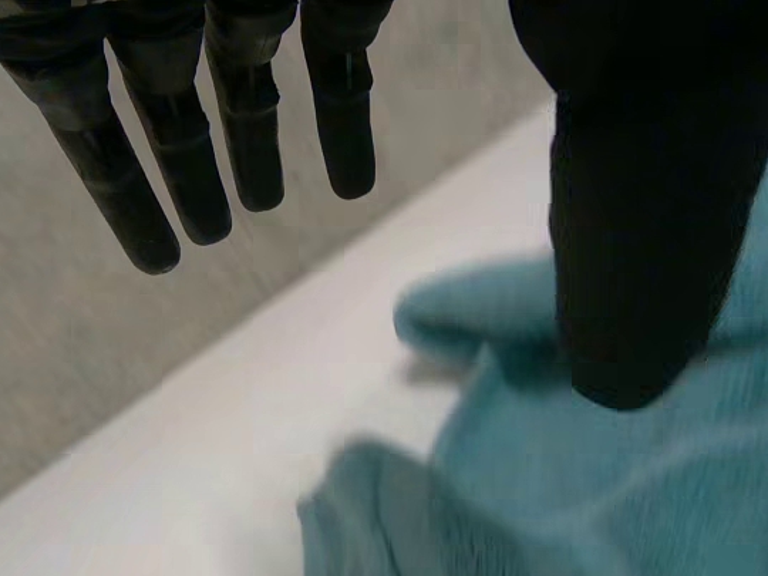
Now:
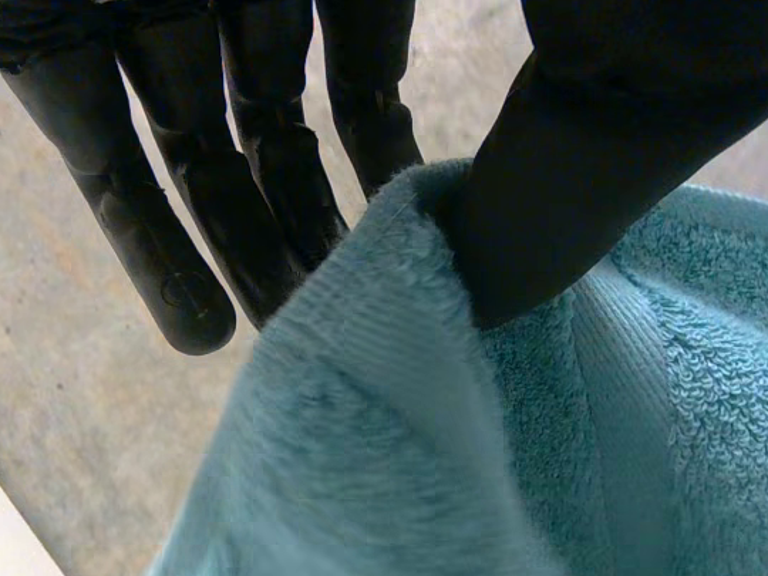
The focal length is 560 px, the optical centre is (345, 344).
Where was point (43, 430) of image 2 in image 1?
out of view
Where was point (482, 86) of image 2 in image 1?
out of view
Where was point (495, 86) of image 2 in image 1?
out of view
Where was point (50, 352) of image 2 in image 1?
out of view
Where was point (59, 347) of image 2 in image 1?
out of view
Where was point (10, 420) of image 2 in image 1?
out of view
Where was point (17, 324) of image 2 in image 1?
out of view
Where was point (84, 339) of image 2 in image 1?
out of view
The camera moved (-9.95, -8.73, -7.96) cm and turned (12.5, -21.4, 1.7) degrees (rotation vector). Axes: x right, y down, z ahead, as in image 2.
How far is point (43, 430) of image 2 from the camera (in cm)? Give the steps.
In image 1: out of view, so can't triangulate
Estimated depth ≈ 68.9 cm
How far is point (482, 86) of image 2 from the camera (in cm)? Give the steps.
In image 1: out of view, so can't triangulate
Estimated depth ≈ 76.9 cm
